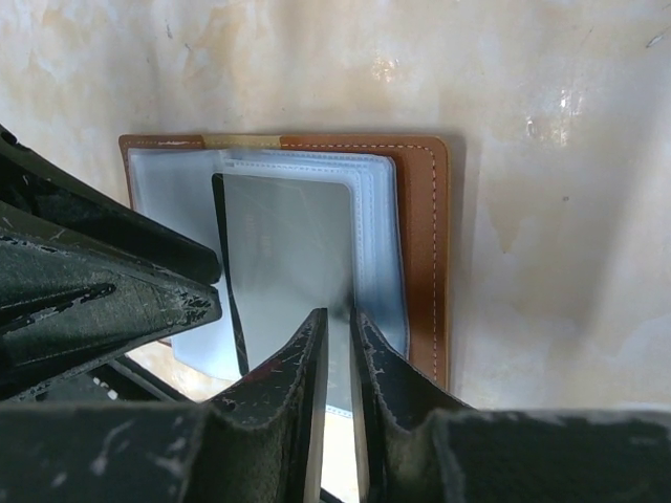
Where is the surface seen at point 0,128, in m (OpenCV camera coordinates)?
(-0.110, -0.040, 0.151)

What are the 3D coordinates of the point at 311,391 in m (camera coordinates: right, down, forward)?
(-0.005, 0.029, 0.095)

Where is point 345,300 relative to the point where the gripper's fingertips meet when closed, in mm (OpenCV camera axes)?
(2, -6, 0)

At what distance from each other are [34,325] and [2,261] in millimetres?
23

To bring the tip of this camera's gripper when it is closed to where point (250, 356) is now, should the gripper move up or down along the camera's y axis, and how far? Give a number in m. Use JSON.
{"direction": "down", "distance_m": 0.021}

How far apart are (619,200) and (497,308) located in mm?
43

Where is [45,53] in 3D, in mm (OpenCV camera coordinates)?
(-145, -99, 231)

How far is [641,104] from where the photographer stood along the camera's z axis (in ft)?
0.318

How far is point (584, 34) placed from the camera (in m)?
0.100

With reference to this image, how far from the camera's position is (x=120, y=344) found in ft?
0.499

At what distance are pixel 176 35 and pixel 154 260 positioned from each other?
0.282 ft

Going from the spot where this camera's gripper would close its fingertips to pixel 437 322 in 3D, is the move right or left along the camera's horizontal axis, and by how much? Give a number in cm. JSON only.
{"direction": "right", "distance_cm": 2.9}

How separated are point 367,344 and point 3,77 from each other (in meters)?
0.278

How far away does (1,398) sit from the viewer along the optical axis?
14.0 centimetres

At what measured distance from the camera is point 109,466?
3.1 centimetres

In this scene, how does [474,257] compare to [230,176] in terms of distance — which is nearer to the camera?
[474,257]

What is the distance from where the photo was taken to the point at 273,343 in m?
0.174

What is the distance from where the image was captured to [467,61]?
4.56 inches

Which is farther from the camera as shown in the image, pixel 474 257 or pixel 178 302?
pixel 178 302

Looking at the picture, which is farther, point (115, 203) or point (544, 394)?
point (115, 203)

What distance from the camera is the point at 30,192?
0.492ft

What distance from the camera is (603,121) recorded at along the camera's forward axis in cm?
10.2

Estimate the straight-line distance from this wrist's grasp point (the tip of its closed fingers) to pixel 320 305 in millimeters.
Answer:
10

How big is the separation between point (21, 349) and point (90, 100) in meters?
0.129
